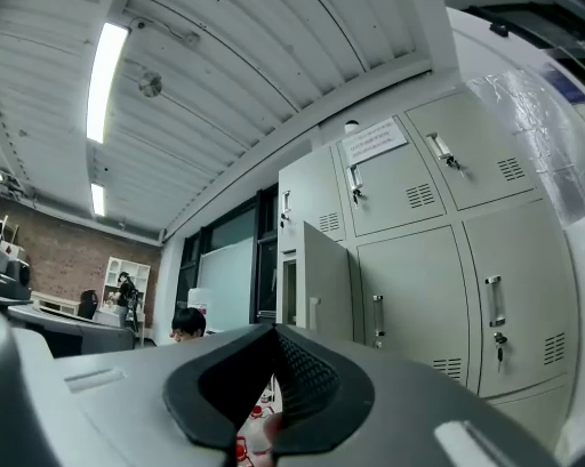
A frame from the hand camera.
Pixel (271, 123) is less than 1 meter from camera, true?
no
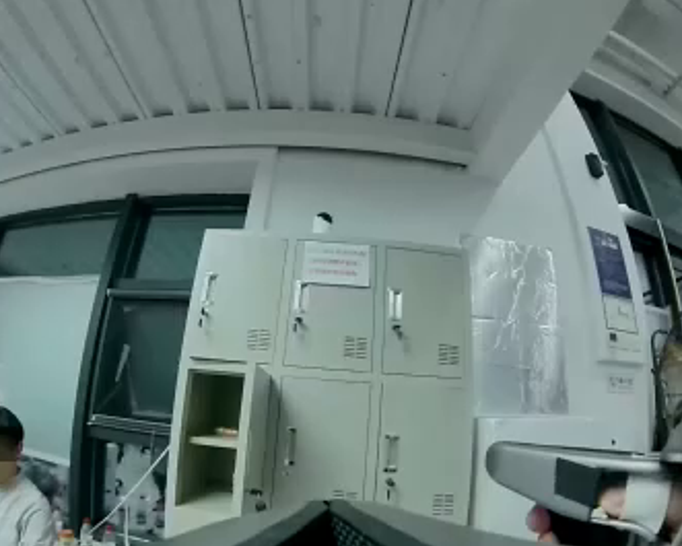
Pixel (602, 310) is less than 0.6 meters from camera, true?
no
